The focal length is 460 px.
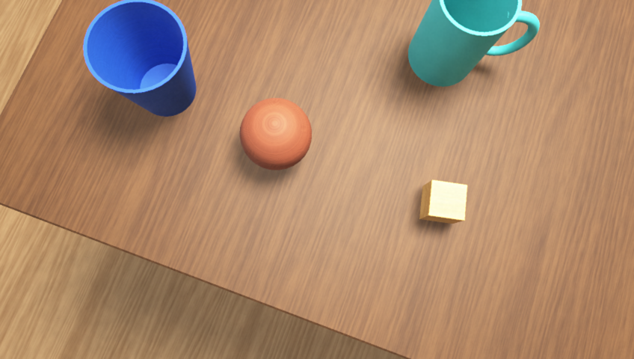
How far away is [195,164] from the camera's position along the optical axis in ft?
1.586

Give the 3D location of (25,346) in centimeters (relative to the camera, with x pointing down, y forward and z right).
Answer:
(46.3, 127.6, -80.7)

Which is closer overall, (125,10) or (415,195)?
(125,10)

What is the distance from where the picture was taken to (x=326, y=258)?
47.1 centimetres

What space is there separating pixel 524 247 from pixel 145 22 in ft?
1.443

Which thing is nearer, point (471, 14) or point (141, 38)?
point (141, 38)

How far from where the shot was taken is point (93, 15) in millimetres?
510

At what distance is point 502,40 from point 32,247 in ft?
4.439

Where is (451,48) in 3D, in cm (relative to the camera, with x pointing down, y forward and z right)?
(-12.2, 43.3, 12.7)

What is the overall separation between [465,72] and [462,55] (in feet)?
0.153

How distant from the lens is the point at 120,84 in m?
0.444

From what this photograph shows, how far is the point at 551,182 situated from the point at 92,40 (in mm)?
476

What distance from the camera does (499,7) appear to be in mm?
443

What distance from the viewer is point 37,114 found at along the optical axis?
0.486 m

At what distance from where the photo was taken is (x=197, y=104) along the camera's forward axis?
19.52 inches

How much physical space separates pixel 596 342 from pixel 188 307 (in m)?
1.088

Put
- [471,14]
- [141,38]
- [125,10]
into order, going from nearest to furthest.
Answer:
[125,10] → [141,38] → [471,14]

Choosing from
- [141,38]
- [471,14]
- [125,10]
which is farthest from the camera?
[471,14]

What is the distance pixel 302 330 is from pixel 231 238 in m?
0.925

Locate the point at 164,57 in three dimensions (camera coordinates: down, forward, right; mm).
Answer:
(-129, 487, -162)

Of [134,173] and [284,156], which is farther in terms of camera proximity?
[134,173]

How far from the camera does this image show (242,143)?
0.442 meters

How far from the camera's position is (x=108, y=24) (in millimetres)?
414
